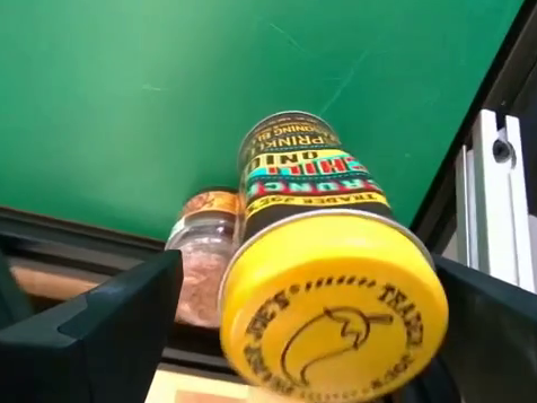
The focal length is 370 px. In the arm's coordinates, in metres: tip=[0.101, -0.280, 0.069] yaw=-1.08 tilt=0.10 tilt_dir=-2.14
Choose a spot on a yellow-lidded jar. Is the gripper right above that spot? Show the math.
Yellow-lidded jar: at (334, 301)
Going straight down, the gripper lands at: (287, 267)
Error right in the picture ≈ 0.005 m
Error up in the picture ≈ 0.014 m, after correcting for the viewing angle (in raw pixels, the point is below the landing spot)
Picture right, in the arm's axes = (cos(yaw), sin(yaw)) = (cos(-1.08), sin(-1.08)) = (0.471, -0.882)
Picture up, in the arm's axes = (-sin(yaw), cos(yaw)) = (0.882, 0.471)
Move = error right * picture right + error up * picture up = 0.005 * (0.471, -0.882) + 0.014 * (0.882, 0.471) = (0.015, 0.002) m
New position = tip + move = (0.101, -0.280) + (0.015, 0.002) = (0.116, -0.278) m
Length of the move = sqrt(0.015^2 + 0.002^2) = 0.015 m
Lined up (within 0.02 m)? 0.015 < 0.02, so yes
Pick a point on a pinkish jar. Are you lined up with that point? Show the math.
Pinkish jar: at (205, 241)
Going straight down, the gripper lands at: (287, 267)
Error right in the picture ≈ -0.027 m
Error up in the picture ≈ -0.008 m, after correcting for the viewing angle (in raw pixels, the point is above the landing spot)
Picture right, in the arm's axes = (cos(yaw), sin(yaw)) = (cos(-1.08), sin(-1.08)) = (0.471, -0.882)
Picture up, in the arm's axes = (-sin(yaw), cos(yaw)) = (0.882, 0.471)
Move = error right * picture right + error up * picture up = -0.027 * (0.471, -0.882) + (-0.008) * (0.882, 0.471) = (-0.020, 0.020) m
New position = tip + move = (0.101, -0.280) + (-0.020, 0.020) = (0.081, -0.260) m
Length of the move = sqrt((-0.020)^2 + 0.020^2) = 0.028 m
Lined up (within 0.02 m)? 0.028 >= 0.02, so no
